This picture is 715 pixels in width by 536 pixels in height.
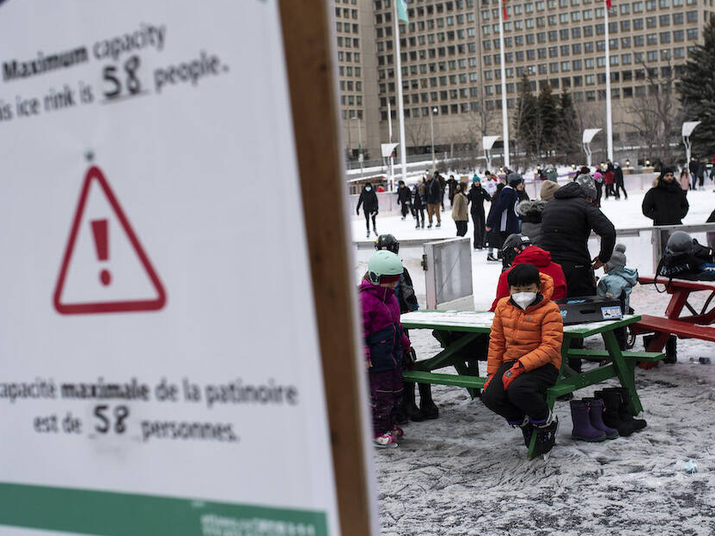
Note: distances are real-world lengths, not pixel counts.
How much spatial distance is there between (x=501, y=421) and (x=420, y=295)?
6.13 meters

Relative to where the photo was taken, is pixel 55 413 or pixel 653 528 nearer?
pixel 55 413

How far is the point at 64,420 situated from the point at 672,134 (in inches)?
3015

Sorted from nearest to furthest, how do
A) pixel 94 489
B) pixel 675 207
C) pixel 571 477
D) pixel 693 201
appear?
pixel 94 489, pixel 571 477, pixel 675 207, pixel 693 201

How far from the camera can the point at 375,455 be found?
6.55m

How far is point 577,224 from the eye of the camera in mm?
8084

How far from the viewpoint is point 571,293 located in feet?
26.8

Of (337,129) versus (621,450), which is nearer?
(337,129)

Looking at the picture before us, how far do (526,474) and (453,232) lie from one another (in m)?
20.3

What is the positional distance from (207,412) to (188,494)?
14 centimetres

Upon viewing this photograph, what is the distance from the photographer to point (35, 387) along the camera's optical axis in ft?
5.21

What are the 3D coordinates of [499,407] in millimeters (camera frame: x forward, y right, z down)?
(6029, 925, 907)

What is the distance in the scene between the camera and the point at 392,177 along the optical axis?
2056 inches

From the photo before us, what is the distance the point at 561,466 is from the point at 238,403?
488 centimetres

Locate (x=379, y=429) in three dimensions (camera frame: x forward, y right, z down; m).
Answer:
(6.72, 0.16, 1.16)

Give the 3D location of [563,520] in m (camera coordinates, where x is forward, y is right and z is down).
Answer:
(4.99, 1.11, 1.36)

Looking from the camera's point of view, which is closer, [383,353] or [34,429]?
[34,429]

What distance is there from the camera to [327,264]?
4.30ft

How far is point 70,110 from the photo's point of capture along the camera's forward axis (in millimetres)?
1514

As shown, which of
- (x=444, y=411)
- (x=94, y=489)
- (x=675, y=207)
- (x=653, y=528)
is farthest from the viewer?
(x=675, y=207)

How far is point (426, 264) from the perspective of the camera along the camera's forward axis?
12.2 meters

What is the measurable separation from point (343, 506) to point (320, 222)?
0.41 meters

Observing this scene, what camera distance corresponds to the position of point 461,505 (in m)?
5.37
